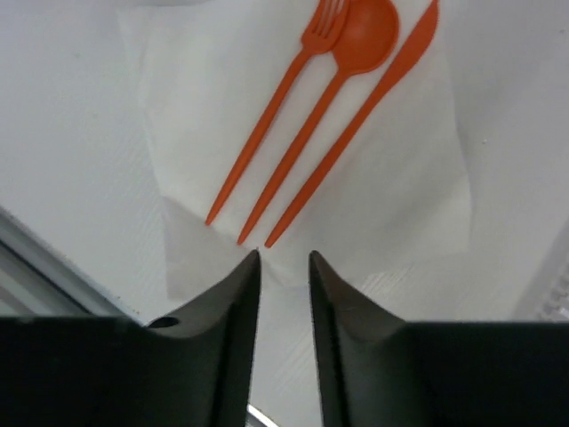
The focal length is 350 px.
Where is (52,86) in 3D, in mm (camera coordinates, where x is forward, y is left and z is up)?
(257, 173, 91)

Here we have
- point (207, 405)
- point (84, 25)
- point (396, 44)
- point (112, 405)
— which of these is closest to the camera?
point (112, 405)

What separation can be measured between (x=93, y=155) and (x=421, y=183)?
0.234 meters

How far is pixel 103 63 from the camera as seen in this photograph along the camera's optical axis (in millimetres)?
250

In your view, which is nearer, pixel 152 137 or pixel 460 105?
pixel 460 105

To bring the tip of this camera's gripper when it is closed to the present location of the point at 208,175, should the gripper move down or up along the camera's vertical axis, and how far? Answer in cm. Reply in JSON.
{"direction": "up", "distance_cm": 4.2}

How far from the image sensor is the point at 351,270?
9.60 inches

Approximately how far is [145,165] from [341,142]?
0.141 m

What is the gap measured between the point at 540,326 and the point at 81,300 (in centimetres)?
31.5

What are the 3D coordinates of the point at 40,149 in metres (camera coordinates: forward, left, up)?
(0.264, 0.186, 0.047)

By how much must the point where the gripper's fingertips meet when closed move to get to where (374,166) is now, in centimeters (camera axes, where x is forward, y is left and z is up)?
(7.9, -5.8, 4.6)

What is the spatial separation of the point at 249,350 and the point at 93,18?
25.9 centimetres

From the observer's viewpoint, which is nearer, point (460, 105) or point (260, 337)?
point (460, 105)

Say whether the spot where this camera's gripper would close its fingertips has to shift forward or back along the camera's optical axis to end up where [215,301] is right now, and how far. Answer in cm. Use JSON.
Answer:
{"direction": "back", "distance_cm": 5.9}

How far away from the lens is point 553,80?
0.212 meters

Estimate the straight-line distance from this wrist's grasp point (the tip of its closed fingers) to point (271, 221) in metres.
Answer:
0.099

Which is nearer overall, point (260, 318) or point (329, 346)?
point (329, 346)

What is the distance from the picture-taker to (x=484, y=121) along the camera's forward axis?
21.8 centimetres

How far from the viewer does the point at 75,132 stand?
259 millimetres

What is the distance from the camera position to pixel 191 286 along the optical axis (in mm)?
263

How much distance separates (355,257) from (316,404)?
0.120 metres

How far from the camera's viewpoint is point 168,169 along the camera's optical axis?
0.253 meters

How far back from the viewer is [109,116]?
25.4cm

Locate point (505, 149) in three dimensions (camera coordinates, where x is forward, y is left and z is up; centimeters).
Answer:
(21.8, -13.7, 3.8)

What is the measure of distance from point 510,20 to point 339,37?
104mm

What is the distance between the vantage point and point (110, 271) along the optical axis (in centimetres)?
27.0

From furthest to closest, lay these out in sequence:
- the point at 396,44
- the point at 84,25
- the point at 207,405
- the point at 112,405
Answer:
1. the point at 84,25
2. the point at 396,44
3. the point at 207,405
4. the point at 112,405
